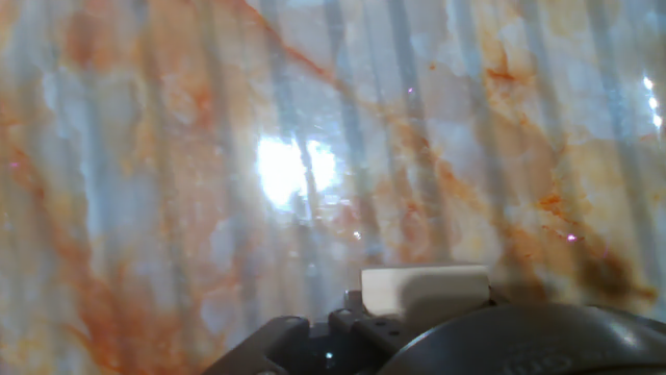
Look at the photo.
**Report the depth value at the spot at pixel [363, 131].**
330 mm.

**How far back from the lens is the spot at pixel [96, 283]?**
329 mm.

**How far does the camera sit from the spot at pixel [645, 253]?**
317 mm.

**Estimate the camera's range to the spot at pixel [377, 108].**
330 mm.

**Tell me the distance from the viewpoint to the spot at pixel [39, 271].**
331 mm.

